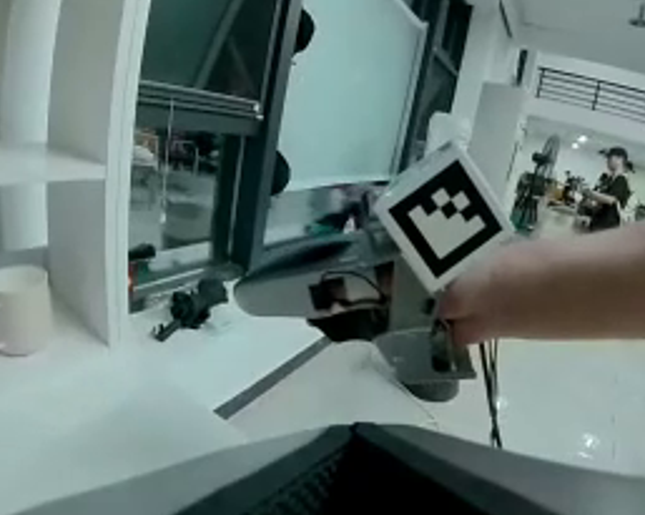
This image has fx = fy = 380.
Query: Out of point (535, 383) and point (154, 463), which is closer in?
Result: The closer one is point (154, 463).
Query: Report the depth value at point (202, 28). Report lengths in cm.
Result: Point (202, 28) sits about 116.3 cm away.
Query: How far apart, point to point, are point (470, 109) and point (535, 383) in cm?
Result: I get 257.1 cm.
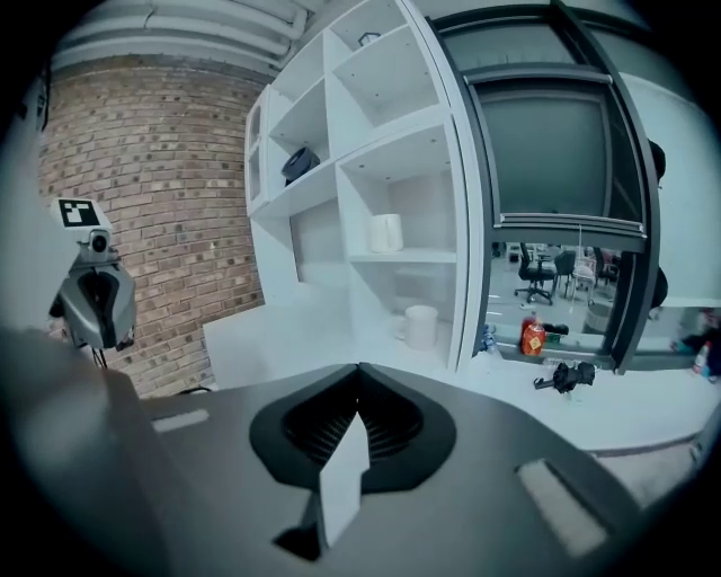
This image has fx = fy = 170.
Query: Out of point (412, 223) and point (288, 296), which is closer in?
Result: The closer one is point (412, 223).
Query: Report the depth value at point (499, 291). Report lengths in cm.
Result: Point (499, 291) sits about 79.2 cm away.
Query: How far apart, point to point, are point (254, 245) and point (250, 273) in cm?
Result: I get 21.7 cm.
